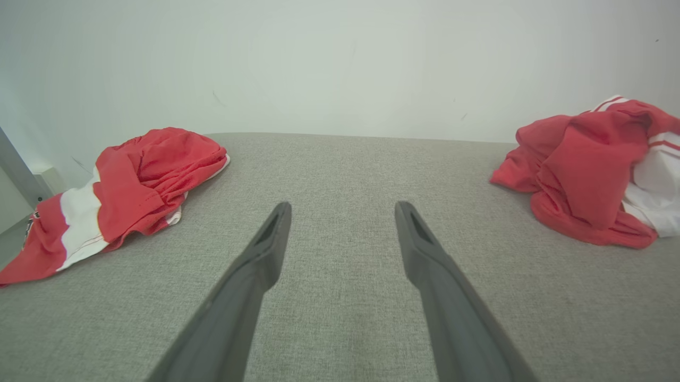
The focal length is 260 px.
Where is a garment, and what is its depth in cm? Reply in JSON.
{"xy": [579, 162], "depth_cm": 22.4}
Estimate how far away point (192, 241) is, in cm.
23.9
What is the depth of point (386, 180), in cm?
31.9
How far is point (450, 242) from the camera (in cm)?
23.7
